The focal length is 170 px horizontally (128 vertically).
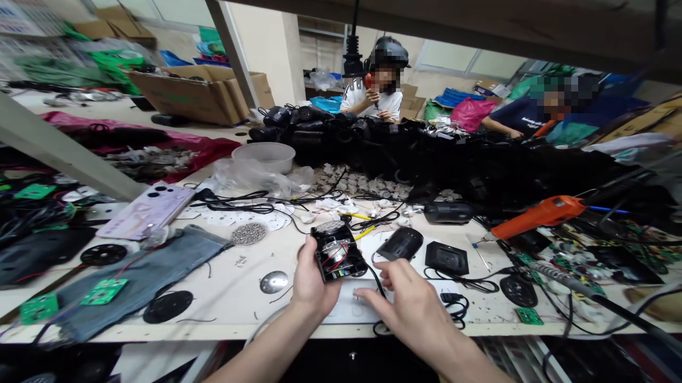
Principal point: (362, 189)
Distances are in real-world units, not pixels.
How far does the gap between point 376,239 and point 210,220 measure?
39.7cm

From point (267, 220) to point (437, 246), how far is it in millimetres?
411

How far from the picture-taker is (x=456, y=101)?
7.526ft

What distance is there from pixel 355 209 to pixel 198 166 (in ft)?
1.681

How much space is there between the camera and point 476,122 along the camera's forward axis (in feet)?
7.089

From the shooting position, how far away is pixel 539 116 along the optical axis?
1476 millimetres

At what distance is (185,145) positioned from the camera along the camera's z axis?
2.119ft

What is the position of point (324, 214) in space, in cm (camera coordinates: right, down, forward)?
(-10.3, 8.9, 45.7)

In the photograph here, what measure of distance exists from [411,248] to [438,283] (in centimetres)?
9.3

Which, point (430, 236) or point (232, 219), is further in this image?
point (430, 236)

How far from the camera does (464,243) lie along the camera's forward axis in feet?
1.478

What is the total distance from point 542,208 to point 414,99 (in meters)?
2.981

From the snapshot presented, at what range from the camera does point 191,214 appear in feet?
1.315

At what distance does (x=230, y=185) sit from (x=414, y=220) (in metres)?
0.517

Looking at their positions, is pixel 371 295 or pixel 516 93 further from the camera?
pixel 516 93

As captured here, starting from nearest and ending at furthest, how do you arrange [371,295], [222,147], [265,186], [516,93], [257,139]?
[371,295], [265,186], [222,147], [257,139], [516,93]

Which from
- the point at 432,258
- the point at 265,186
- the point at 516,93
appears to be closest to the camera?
the point at 432,258

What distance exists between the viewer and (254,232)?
0.381 m

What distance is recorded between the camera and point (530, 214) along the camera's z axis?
1.005 feet

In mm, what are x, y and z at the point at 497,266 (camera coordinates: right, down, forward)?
(327, 246, 409)

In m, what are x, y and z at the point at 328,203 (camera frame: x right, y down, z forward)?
(-0.093, 0.047, 0.451)

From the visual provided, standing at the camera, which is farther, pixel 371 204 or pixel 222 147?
pixel 222 147

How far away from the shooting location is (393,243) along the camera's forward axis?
0.380 metres
